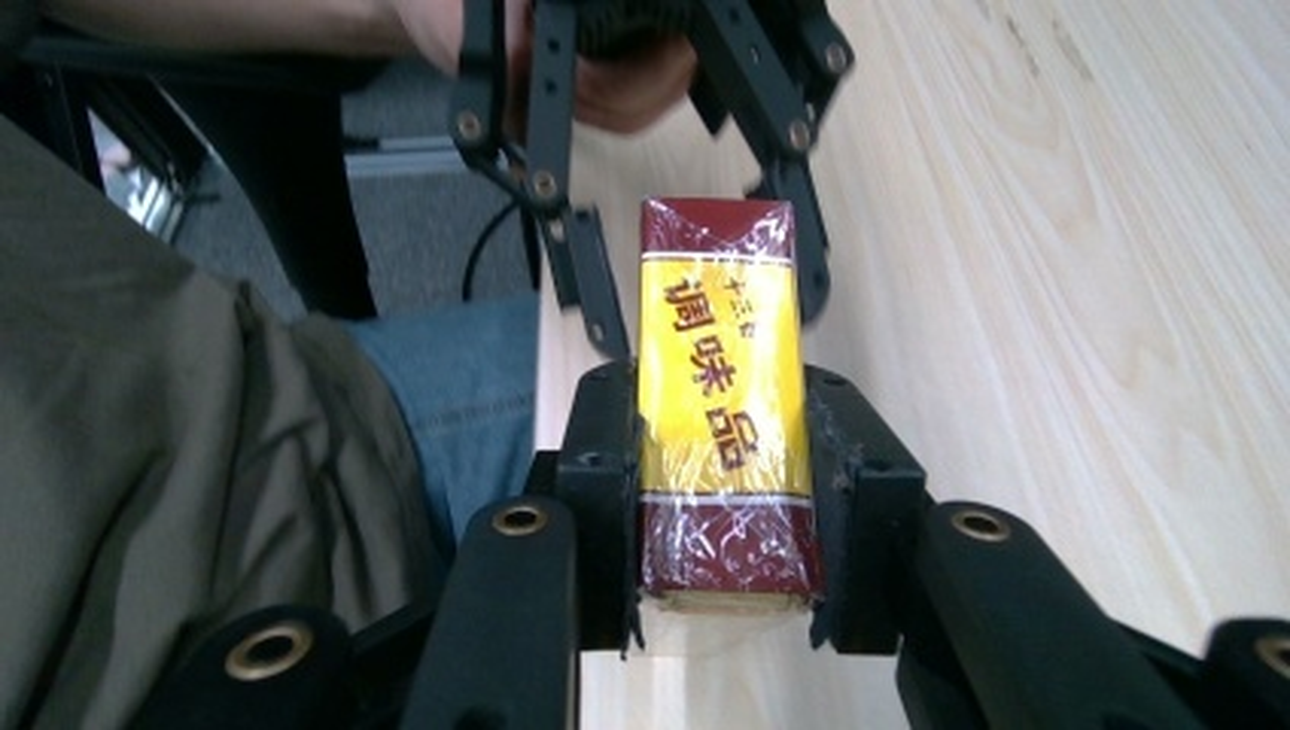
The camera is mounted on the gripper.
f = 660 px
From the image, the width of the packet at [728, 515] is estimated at 0.023 metres.
